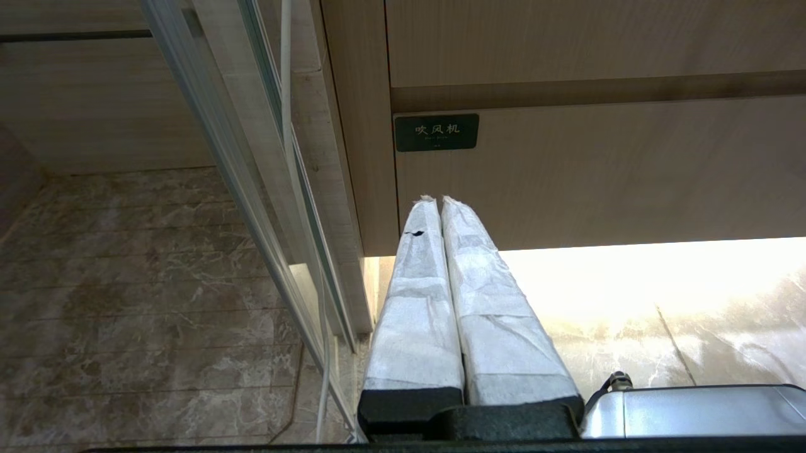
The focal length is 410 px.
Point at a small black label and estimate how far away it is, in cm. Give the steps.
Pixel: (436, 132)
Edge pixels: (394, 134), (478, 130)
Size in the image = sqrt((478 - 394)^2 + (134 - 130)^2) = 84 px
Real size ≈ 10.1 cm
Depth = focal length * real size / size in the image = 410 * 10.1 / 84 = 49.3 cm
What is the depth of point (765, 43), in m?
0.423
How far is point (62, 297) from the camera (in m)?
0.854
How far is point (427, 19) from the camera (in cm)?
39.0
